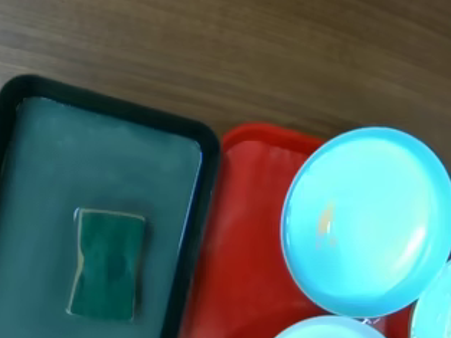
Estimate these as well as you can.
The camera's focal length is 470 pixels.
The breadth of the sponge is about 4.9 centimetres.
